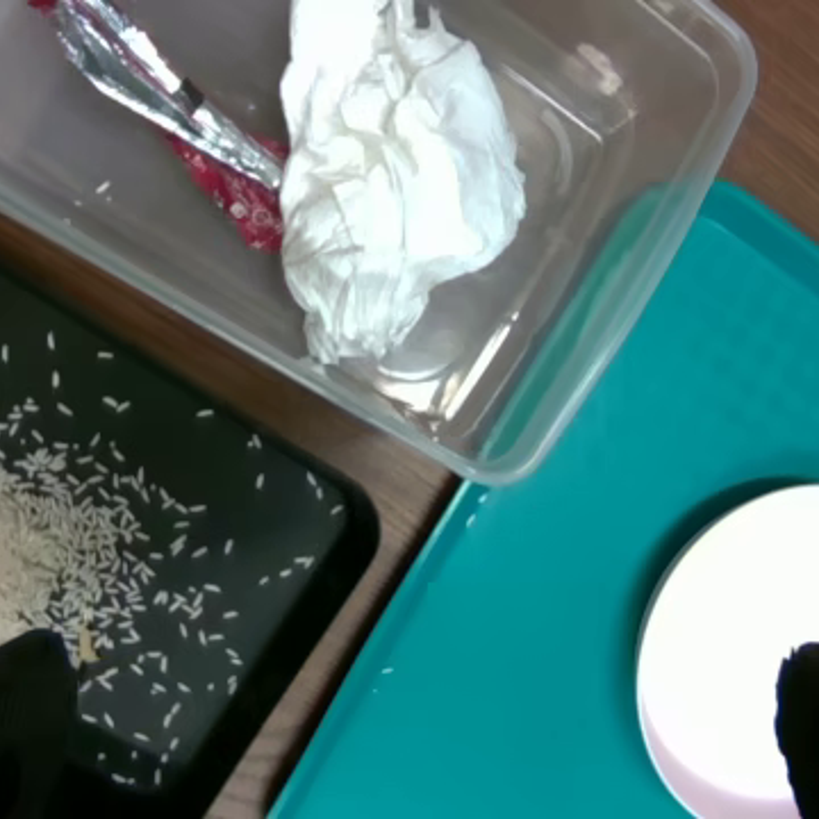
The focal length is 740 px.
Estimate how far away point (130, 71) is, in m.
0.27
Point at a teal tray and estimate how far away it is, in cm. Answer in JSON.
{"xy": [779, 385], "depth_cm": 38.5}
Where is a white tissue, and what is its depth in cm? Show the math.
Position in the image: (406, 180)
Endpoints: (285, 182), (522, 182)
Apparent span = 522 - 285 = 237 px
Real span: about 9.9 cm
Distance = focal length * real span / apparent span = 740 * 9.9 / 237 = 30.9 cm
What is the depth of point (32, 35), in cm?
30.5
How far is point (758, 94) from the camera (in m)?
0.38
